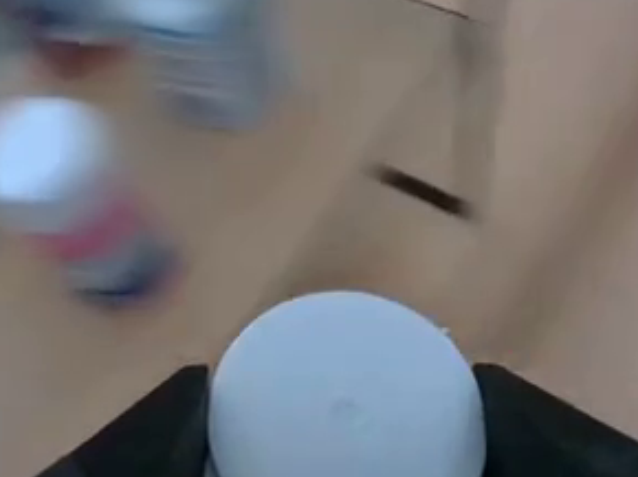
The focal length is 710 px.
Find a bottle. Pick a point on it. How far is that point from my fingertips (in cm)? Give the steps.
Where the fingertips would meet: at (345, 405), depth ≈ 11.0 cm
Bottle: at (34, 157), depth ≈ 20.7 cm
Ahead = object depth - fingertip depth = 20.7 - 11.0 = 9.7 cm
Right of the fingertips ≈ -8.2 cm
Down from the fingertips ≈ -5.5 cm
Straight-line distance = √(ahead² + right² + down²) = √(9.7² + (-8.2)² + (-5.5)²) = 13.8 cm
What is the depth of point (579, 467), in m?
0.072
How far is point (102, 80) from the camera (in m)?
0.320
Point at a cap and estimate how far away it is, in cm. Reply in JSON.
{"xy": [346, 425], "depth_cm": 9.7}
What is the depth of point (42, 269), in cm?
28.1
